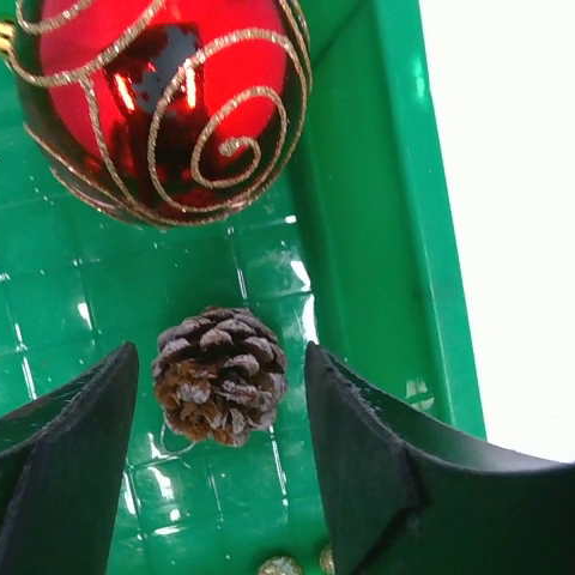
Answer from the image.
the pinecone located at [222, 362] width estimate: 1.6 in.
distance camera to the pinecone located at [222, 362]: 5.5 in.
